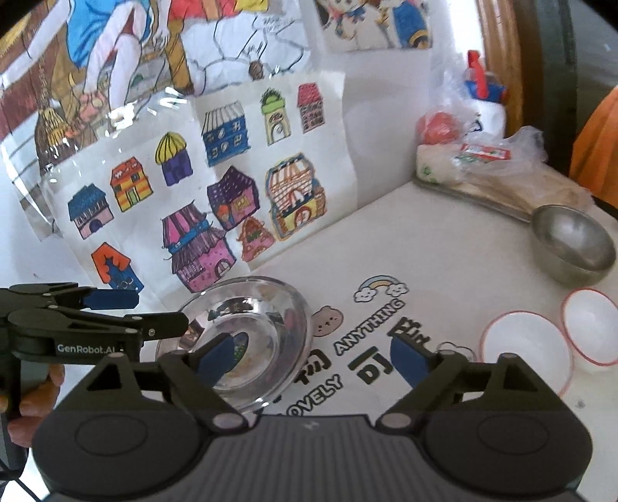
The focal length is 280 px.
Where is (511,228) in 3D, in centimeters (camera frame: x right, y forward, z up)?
(27.9, 32.7, 5.6)

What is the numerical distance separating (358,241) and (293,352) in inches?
7.50

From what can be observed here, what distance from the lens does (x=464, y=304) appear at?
264 millimetres

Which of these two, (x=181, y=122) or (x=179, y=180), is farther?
(x=179, y=180)

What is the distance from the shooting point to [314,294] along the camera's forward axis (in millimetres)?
324

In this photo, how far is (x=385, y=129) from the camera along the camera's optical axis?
0.405 m

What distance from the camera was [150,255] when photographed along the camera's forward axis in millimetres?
292

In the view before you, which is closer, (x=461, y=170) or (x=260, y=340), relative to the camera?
(x=260, y=340)

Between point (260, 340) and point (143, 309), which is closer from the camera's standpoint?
point (260, 340)

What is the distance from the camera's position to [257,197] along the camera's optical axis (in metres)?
0.338

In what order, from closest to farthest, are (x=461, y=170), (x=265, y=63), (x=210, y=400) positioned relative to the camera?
(x=210, y=400)
(x=265, y=63)
(x=461, y=170)

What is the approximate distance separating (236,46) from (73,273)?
0.309m

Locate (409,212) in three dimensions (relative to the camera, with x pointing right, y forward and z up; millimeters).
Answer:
(145, 402, 83)

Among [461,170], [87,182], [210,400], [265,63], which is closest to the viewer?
[210,400]

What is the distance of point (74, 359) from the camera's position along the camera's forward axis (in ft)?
0.360

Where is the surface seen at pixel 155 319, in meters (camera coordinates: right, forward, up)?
(-0.106, 0.173, -0.034)

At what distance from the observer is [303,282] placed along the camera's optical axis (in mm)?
341

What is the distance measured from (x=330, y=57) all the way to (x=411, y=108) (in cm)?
18.6

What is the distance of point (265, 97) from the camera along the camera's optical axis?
0.282m

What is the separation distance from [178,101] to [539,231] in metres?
0.423

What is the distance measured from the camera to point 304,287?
33.5 centimetres

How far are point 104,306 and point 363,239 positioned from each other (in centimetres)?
31.6

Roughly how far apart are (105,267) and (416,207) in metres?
0.428
